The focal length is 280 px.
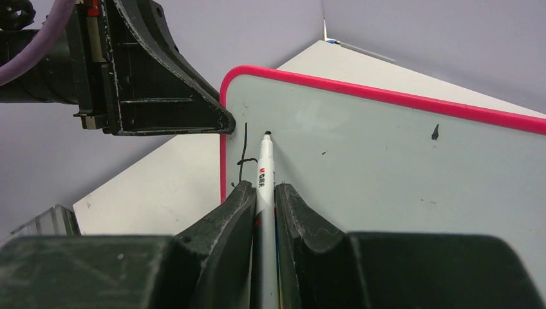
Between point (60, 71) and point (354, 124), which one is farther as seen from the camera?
point (60, 71)

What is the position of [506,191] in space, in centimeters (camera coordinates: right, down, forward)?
(10.8, 1.7, 12.7)

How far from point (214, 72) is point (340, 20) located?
346 mm

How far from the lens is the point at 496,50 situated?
46.0cm

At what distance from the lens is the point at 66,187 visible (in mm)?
551

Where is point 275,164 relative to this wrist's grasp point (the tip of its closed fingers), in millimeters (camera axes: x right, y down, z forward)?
(6, -11, 55)

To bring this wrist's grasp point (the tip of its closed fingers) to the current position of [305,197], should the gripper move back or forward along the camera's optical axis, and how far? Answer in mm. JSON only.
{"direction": "forward", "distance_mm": 49}

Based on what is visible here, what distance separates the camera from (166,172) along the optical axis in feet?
1.814

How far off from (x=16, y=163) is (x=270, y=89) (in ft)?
1.754

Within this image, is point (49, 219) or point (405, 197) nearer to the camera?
point (405, 197)

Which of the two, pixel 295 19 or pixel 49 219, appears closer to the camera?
pixel 49 219

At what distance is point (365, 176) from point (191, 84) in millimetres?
134

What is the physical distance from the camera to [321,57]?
2.294 feet

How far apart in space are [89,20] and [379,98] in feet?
0.618

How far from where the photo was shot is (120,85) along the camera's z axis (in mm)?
192

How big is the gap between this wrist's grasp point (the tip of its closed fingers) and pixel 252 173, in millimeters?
73

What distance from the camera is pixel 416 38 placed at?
562 mm

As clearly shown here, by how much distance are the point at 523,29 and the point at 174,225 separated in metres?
0.625

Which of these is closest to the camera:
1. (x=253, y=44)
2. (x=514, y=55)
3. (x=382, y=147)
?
(x=382, y=147)

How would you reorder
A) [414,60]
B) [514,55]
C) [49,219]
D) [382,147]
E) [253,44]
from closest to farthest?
[382,147] → [514,55] → [49,219] → [414,60] → [253,44]

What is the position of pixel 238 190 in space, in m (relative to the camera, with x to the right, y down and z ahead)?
(-0.014, 0.016, 0.123)

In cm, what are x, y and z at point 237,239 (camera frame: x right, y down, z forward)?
(-0.9, 2.4, 7.8)

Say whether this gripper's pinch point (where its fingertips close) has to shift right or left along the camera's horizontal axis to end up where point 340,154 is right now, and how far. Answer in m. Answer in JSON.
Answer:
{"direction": "right", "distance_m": 0.046}

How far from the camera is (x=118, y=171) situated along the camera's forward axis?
0.603 metres

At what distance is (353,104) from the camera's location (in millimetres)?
158

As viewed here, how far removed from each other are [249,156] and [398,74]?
49.4 cm

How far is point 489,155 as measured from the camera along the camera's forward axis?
0.127 metres
